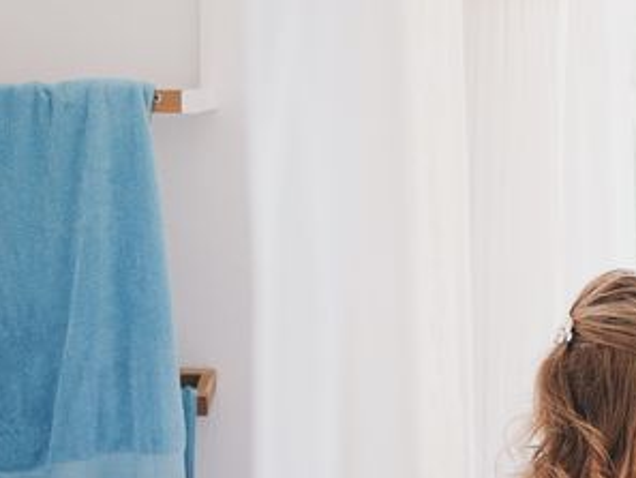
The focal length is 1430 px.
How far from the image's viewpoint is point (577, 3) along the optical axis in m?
1.84

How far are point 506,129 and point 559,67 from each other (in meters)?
0.11

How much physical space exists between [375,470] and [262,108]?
1.28ft

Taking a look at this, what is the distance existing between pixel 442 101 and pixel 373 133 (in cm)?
17

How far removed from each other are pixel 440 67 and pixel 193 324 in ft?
2.18

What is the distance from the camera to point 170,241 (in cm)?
191

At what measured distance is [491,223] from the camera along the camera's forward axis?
1.79 metres

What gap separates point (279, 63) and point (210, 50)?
526 mm

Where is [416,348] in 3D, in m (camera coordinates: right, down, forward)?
(0.09, 0.10, 1.26)

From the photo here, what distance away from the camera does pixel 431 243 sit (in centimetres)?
132

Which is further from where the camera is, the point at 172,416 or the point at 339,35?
the point at 172,416

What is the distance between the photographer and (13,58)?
1.90m

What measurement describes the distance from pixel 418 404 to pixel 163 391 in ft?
1.84

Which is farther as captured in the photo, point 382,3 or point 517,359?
point 517,359

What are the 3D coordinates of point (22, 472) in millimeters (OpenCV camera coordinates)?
(-360, 286, 1767)

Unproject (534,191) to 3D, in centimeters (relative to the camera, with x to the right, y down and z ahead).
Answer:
(27, -6, 178)

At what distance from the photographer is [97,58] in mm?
1896

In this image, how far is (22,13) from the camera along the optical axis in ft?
6.21

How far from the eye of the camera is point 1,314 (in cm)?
178

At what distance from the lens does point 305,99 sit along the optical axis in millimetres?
1310

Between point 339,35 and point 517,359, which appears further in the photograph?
point 517,359
